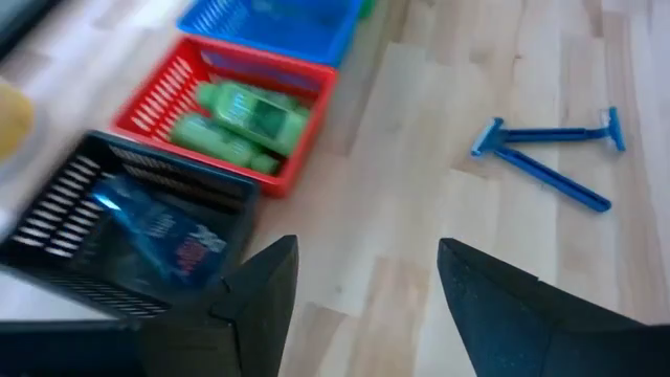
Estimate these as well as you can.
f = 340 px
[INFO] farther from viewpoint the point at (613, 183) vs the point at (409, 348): The point at (613, 183)
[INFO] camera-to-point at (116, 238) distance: 0.277 meters
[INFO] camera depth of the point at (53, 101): 0.349 meters
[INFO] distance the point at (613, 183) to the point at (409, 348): 0.223 meters
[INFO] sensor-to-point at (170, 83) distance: 0.299 meters
